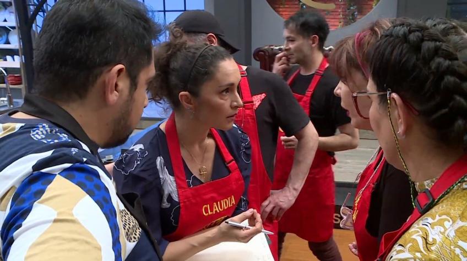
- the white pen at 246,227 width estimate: 0.01 metres.
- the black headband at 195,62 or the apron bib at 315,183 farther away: The apron bib.
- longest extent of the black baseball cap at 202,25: 0.23 metres.
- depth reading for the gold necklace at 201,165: 1.43 metres.
